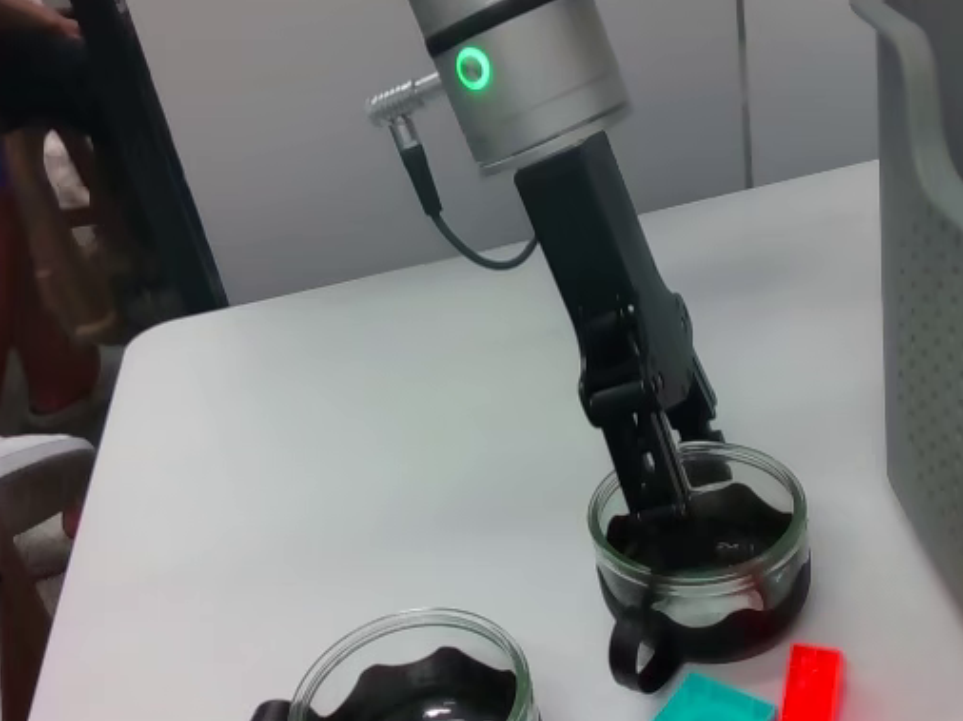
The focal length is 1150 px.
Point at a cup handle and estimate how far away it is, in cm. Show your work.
Position in the image: (634, 628)
Edges: (644, 609), (644, 693)
Size in the image = 693 - 609 = 84 px
True size ~ 2.8 cm
Depth = focal length * true size / size in the image = 1150 * 2.8 / 84 = 38.3 cm
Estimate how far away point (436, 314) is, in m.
0.65
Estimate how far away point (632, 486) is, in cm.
38.8
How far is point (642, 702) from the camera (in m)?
0.39
